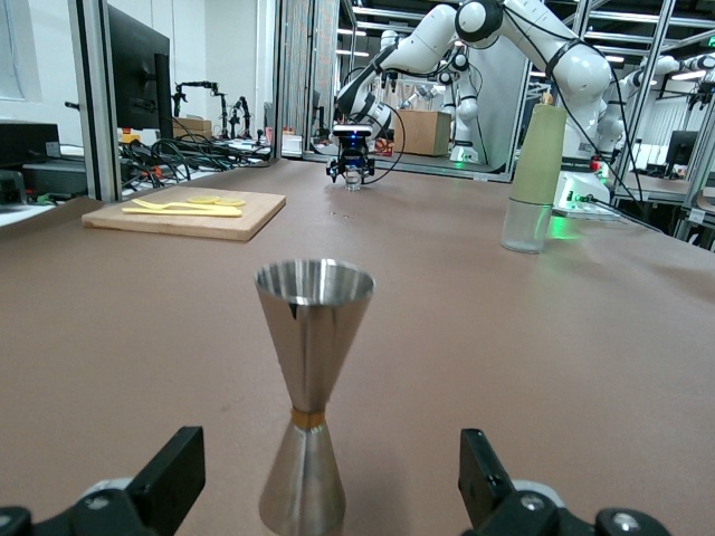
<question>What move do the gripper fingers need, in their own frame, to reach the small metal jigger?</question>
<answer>1.0 centimeters to the left / 3.7 centimeters up / 0.2 centimeters back</answer>
